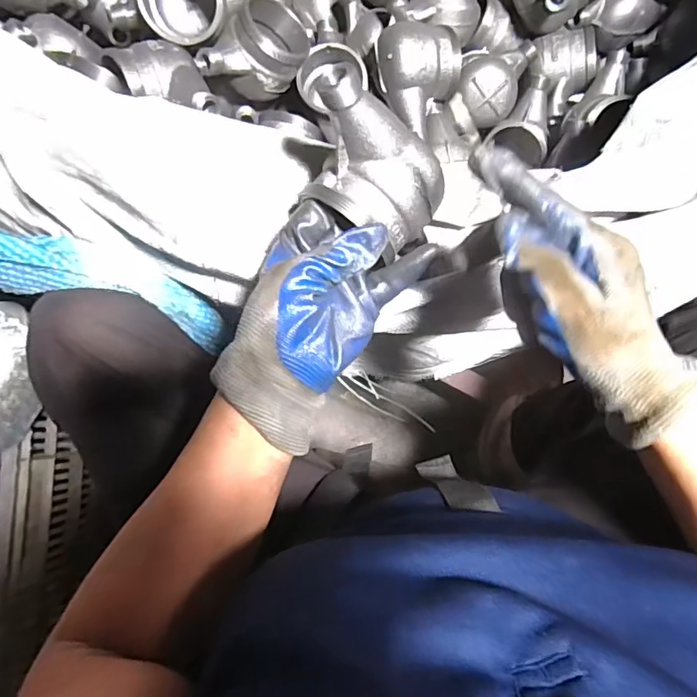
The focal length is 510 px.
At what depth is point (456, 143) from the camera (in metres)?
0.579

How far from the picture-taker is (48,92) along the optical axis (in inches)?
15.40

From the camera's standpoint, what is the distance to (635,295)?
0.243 m

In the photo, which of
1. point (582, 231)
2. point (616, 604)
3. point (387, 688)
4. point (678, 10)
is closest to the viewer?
point (387, 688)

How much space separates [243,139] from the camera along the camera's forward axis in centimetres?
39.5

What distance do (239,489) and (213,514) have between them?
0.019 m

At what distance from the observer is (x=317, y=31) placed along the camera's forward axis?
23.35 inches

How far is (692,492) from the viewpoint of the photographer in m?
0.264

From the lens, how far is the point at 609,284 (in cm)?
24.0

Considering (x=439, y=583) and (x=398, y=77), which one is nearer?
(x=439, y=583)

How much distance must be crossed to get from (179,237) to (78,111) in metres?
0.130

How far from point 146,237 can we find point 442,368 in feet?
1.277

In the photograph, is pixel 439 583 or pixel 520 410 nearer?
pixel 439 583

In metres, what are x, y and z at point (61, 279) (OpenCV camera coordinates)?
(-0.215, -0.053, 0.395)

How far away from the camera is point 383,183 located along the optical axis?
320 mm

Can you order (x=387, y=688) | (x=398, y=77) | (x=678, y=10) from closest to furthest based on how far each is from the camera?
(x=387, y=688) < (x=398, y=77) < (x=678, y=10)

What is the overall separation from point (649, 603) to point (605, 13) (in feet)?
2.252

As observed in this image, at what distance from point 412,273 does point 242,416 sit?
14.3 cm

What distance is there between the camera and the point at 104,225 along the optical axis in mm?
408

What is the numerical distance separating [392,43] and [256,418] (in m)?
0.440

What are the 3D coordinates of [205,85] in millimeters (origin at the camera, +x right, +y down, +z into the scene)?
(-143, -264, 509)

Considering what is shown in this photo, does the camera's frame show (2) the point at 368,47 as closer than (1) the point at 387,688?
No

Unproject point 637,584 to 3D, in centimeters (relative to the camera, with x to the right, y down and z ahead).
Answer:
(13.0, 10.6, 22.8)
